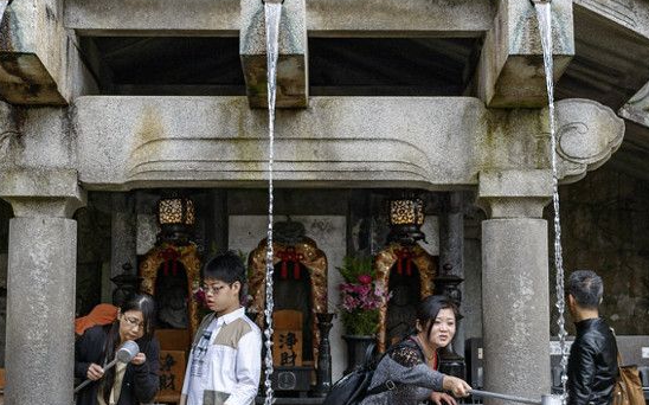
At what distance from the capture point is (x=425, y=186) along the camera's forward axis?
665 cm

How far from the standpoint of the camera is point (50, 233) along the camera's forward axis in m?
6.42

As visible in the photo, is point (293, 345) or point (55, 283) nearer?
point (55, 283)

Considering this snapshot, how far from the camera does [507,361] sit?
632 cm

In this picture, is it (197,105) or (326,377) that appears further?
(326,377)

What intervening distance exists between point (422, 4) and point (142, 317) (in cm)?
273

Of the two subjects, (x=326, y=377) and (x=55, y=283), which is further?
(x=326, y=377)

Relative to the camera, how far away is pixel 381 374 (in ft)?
20.6

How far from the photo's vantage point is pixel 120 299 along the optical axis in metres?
9.85

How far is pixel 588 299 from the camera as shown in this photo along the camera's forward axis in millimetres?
6609

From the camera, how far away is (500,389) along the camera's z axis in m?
6.31

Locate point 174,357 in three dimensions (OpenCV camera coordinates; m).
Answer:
(-1.46, 1.51, 9.76)

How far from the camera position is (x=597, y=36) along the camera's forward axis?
6.70 m

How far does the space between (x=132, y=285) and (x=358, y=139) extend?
4.12 m

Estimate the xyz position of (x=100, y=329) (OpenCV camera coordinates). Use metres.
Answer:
(-1.53, 0.87, 6.79)

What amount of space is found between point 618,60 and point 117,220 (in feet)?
17.6

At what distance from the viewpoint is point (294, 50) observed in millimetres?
6037

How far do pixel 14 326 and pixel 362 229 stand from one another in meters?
4.68

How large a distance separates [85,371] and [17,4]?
7.84 ft

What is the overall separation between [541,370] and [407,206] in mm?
3559

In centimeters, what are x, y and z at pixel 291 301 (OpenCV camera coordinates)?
(-33, 102, 1031)
